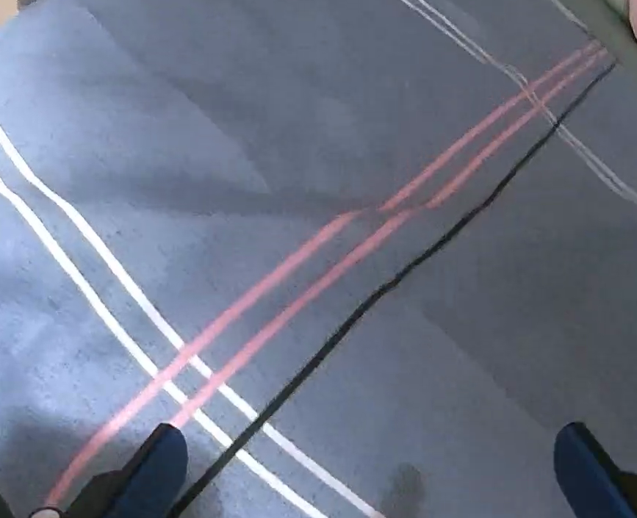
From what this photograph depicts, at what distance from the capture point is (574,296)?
223mm

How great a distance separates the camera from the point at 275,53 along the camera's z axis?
0.783ft

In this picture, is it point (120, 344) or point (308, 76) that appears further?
point (308, 76)

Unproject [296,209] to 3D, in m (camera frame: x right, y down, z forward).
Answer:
(-0.009, -0.021, 0.187)

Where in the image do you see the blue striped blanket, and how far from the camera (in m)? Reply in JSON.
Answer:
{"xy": [313, 182], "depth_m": 0.204}

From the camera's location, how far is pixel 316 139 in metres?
0.216

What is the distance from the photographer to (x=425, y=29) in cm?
29.9

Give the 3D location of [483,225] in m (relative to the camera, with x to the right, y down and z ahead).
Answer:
(0.085, -0.018, 0.223)

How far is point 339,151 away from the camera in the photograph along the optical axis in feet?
0.713

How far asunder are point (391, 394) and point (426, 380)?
17 millimetres

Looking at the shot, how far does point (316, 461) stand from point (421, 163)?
0.157 meters

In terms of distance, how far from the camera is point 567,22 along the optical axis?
0.430 metres

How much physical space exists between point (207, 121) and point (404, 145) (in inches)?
4.02

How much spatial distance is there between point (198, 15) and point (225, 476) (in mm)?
245

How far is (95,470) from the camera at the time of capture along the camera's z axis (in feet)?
0.416

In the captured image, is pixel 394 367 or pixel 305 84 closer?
pixel 394 367

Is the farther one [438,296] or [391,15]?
[391,15]

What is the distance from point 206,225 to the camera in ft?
0.553
